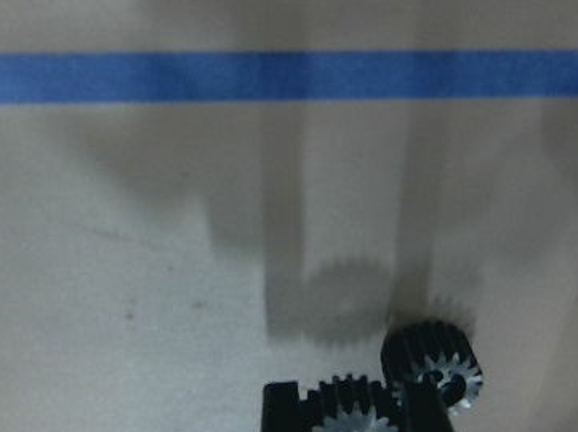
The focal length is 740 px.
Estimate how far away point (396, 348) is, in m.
0.170
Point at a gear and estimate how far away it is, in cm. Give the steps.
Pixel: (433, 351)
Edges: (383, 346), (482, 377)
Size in the image = √((482 − 383)² + (377 − 346)²) = 104 px
True size ≈ 2.3 cm
Distance = focal length × true size / size in the image = 740 × 2.3 / 104 = 16.4 cm
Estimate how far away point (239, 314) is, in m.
0.164
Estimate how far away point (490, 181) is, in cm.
15.4
